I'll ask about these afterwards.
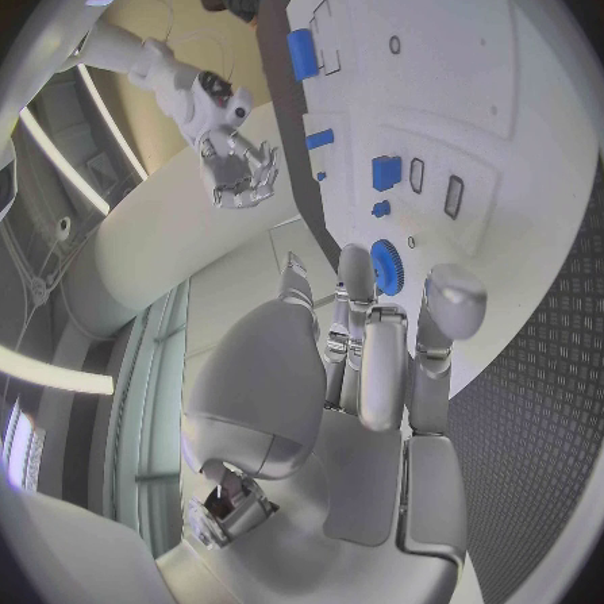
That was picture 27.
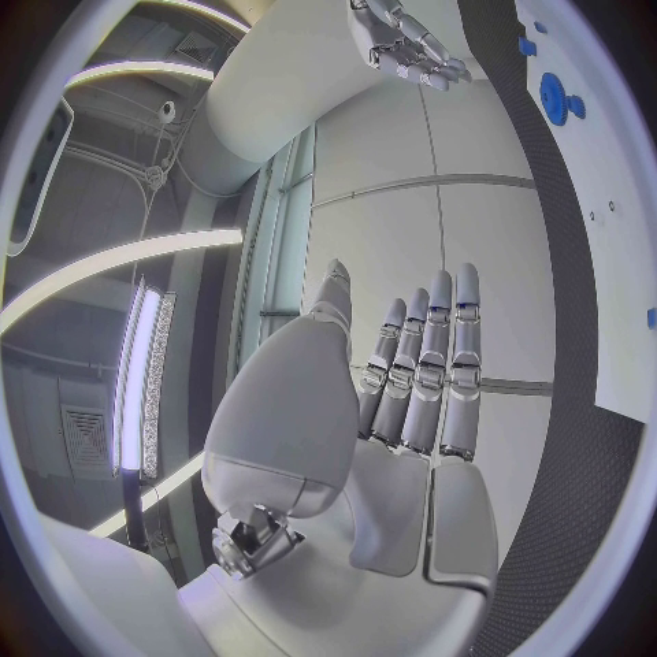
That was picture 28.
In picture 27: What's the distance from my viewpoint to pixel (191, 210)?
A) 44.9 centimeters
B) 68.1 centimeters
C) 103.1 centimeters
C

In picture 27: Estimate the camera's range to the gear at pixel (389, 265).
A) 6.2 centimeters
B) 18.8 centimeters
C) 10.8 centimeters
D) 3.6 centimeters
B

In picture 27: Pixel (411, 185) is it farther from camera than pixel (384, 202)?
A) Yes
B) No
B

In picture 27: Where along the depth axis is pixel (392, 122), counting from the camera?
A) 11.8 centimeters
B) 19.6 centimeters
A

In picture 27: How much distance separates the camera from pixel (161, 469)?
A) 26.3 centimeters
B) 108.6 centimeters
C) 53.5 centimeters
B

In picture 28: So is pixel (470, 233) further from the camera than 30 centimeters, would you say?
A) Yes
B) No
A

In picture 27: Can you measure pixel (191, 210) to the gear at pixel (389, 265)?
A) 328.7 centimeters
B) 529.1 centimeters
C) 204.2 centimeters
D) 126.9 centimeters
D

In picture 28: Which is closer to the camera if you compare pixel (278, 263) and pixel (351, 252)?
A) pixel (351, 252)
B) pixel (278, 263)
A

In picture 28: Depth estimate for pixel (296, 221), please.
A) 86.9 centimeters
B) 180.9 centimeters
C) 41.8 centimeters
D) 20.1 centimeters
B

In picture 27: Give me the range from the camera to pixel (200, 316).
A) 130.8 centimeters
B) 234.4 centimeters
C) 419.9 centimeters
A

